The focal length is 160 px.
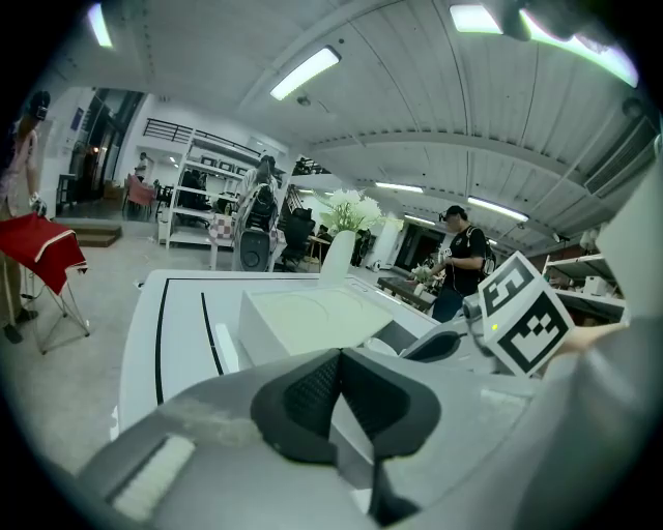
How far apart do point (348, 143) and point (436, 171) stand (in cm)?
177.8

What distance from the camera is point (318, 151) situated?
3.120 m

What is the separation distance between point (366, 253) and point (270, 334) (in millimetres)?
4603

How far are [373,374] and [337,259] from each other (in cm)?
36.8

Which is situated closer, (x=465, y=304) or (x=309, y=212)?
(x=465, y=304)

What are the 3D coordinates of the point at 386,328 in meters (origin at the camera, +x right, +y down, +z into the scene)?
(0.107, 0.125, 0.301)

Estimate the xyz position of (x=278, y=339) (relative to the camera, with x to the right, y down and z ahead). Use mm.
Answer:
(-54, 68, 137)

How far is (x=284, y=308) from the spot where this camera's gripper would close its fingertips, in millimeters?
111

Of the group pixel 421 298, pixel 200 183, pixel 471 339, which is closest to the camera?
pixel 471 339

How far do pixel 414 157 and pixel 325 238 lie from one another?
240.6 cm

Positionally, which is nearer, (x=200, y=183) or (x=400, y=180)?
(x=200, y=183)

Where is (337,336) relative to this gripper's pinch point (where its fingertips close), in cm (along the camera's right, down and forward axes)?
(-0.5, 3.2, 7.3)

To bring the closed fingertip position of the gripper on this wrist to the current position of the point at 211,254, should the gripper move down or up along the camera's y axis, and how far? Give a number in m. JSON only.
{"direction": "up", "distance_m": 0.213}

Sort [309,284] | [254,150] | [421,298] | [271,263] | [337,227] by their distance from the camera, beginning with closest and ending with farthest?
[337,227], [309,284], [421,298], [271,263], [254,150]

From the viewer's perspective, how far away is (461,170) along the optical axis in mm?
1986

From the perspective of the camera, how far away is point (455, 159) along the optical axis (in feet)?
6.031

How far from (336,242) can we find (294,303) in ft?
0.821

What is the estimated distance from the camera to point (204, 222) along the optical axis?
2.573 metres

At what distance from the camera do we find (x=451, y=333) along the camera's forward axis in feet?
0.504

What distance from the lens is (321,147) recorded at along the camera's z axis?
117.61 inches

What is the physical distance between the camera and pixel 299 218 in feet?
7.674

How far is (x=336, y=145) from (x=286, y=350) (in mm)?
3686

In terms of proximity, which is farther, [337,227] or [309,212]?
[309,212]

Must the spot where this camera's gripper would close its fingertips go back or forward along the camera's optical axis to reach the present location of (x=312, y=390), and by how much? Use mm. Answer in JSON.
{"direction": "back", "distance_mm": 41}

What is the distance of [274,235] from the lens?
1589 millimetres

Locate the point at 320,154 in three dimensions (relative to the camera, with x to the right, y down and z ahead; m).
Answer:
(-0.352, -2.812, 3.356)

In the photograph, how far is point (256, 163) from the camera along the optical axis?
242.2 centimetres
